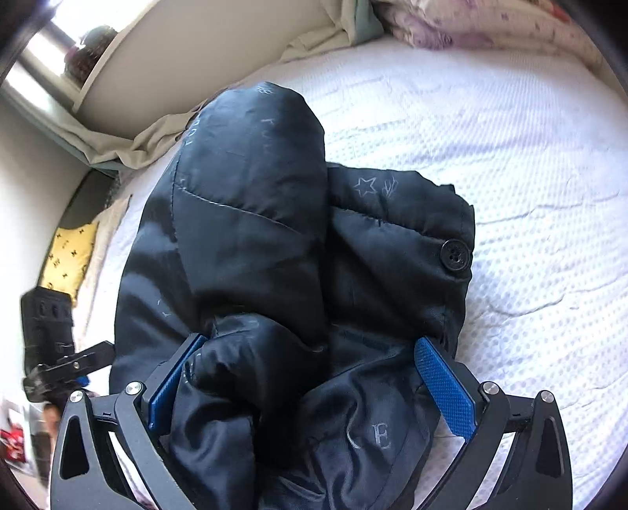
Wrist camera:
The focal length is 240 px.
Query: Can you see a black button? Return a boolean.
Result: true
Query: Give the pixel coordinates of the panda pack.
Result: not in the image
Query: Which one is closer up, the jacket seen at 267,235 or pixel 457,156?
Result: the jacket seen at 267,235
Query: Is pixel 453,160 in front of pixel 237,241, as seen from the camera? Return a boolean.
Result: false
